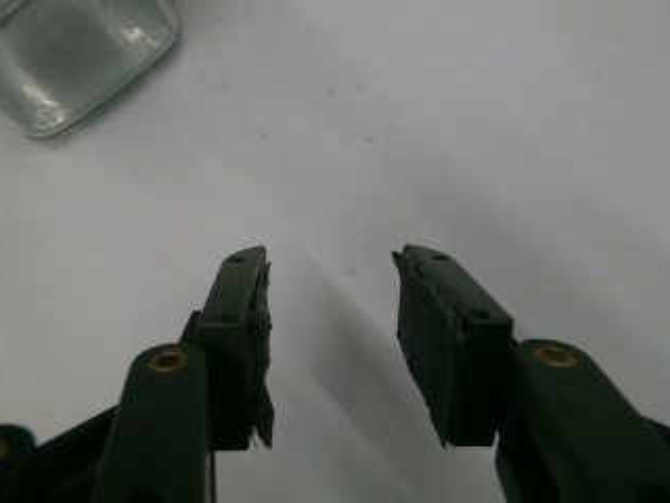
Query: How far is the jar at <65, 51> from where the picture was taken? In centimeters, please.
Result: approx. 15.8 centimeters
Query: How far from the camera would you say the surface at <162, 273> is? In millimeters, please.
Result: approx. 140 millimeters
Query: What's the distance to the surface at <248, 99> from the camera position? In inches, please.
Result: approx. 6.2 inches
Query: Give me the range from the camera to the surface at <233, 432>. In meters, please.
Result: approx. 0.072 meters
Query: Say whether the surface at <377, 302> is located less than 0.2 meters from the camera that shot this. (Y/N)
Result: Y
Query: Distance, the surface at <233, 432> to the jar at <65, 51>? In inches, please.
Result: approx. 6.2 inches
